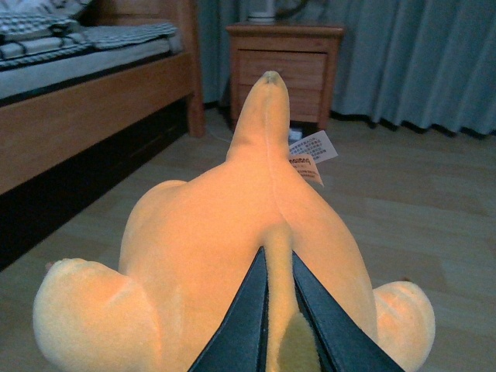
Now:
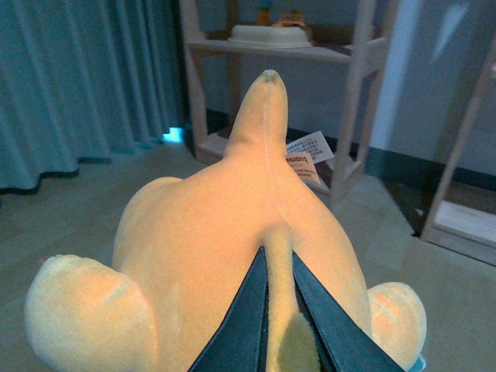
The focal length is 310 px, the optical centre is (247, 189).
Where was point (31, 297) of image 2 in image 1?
[36, 298]
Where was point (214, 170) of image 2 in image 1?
[219, 171]
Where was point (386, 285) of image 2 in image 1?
[393, 284]
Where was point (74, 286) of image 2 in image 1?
[79, 287]
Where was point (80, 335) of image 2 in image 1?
[85, 336]
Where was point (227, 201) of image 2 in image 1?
[232, 201]
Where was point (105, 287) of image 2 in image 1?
[110, 289]
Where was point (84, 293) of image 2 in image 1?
[89, 294]
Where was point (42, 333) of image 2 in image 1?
[47, 335]
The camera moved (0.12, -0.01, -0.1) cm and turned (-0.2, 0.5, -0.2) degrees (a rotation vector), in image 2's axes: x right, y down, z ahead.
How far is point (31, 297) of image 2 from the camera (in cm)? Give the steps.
Match in image 1: (36, 298)
Lens distortion: small
Corrected for the turn = (36, 298) rotated by (0.2, -0.5, 0.2) degrees = (32, 297)
Disparity in x = 32 − 31 = 1 px, too small to triangulate
Estimated depth ≈ 11.9 cm
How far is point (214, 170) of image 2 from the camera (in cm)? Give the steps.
Match in image 1: (219, 171)
Lens distortion: small
Corrected for the turn = (219, 171) rotated by (0.2, -0.5, 0.2) degrees = (216, 170)
Disparity in x = 216 − 214 = 2 px, too small to triangulate
Estimated depth ≈ 15.5 cm
